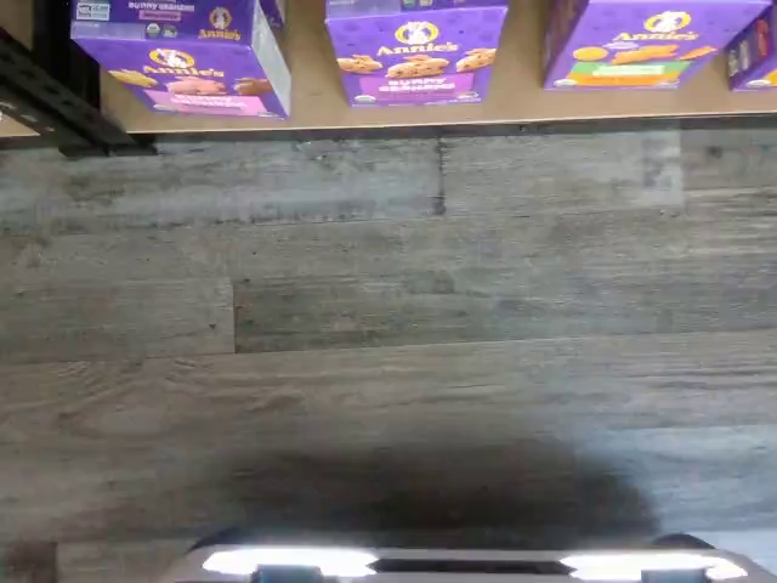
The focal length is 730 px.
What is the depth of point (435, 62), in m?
0.643
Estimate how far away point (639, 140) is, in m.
0.819
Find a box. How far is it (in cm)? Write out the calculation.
Location: (403, 51)
Opposite edges: (335, 52), (495, 52)
Size in the image = 495 - 335 = 160 px
True size: about 13.7 cm
Depth = focal length * true size / size in the image = 730 * 13.7 / 160 = 62.5 cm
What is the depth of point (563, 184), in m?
0.816
